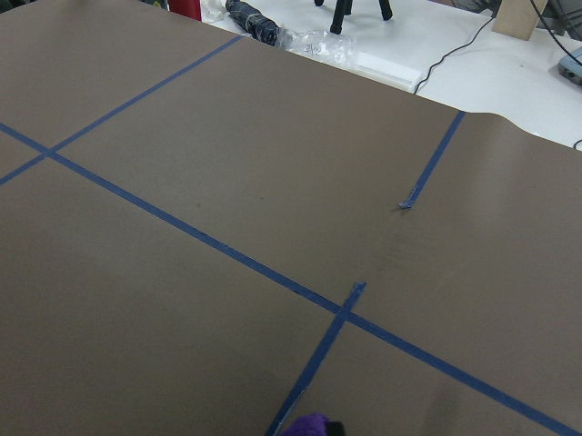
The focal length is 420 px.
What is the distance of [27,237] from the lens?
0.428 metres

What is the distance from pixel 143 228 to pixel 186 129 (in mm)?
176

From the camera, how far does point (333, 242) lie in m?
0.443

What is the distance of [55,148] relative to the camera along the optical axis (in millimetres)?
523

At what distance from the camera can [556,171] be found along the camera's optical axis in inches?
21.32

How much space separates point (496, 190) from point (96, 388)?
1.543 ft

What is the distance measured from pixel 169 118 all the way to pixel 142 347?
0.331 m

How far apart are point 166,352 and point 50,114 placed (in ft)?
1.306

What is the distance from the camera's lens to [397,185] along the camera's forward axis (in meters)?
0.508

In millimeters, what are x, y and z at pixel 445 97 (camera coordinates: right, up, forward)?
(307, 246, 845)

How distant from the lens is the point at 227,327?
0.373 m

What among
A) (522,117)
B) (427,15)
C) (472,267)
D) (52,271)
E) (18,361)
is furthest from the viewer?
(427,15)

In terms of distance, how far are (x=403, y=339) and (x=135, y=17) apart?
73.8cm

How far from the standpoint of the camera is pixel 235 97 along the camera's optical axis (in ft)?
2.026

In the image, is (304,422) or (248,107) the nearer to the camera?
(304,422)

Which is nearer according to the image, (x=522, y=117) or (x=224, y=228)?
(x=224, y=228)

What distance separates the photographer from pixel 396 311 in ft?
1.284

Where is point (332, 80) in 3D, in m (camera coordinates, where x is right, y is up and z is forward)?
(0.064, 0.221, 0.665)

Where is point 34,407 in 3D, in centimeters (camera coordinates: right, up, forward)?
(-19.6, -14.2, 32.0)

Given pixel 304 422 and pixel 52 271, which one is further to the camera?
pixel 52 271

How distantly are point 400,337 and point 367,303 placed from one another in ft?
0.137

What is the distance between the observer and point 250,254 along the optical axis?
0.428m

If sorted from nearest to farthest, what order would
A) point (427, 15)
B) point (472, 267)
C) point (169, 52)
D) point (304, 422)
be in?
1. point (304, 422)
2. point (472, 267)
3. point (169, 52)
4. point (427, 15)
